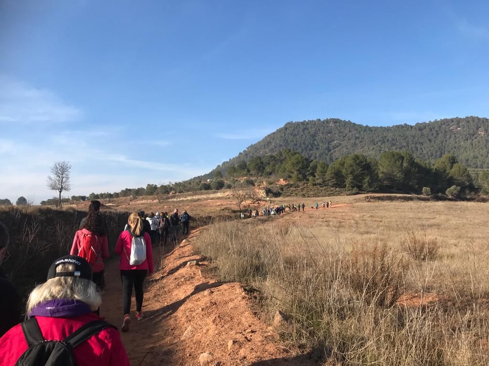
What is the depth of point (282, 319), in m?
3.576
